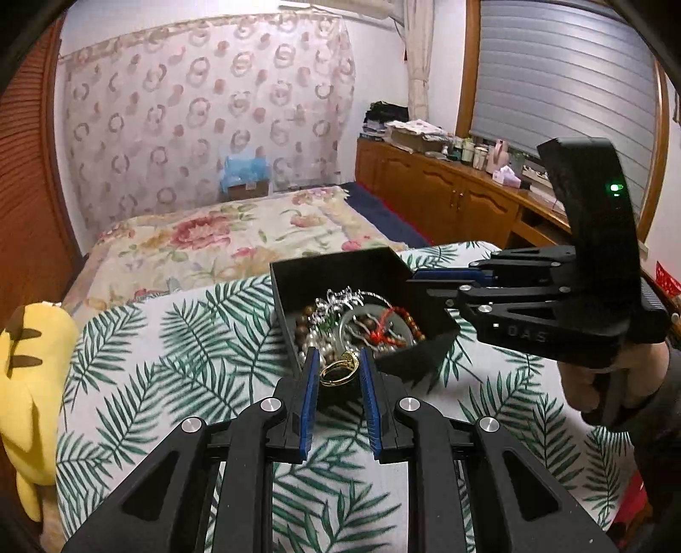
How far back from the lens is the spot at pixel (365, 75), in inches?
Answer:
65.4in from the camera.
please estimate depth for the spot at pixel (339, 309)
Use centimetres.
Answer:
The depth is 24.4cm.
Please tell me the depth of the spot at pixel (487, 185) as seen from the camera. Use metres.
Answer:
I'd estimate 1.163m.
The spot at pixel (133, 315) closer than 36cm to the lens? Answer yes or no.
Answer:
yes
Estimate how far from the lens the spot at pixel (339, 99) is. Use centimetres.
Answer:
Looks like 171.4cm.
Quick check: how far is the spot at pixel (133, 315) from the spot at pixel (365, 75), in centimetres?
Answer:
Around 236.8cm, point to point.
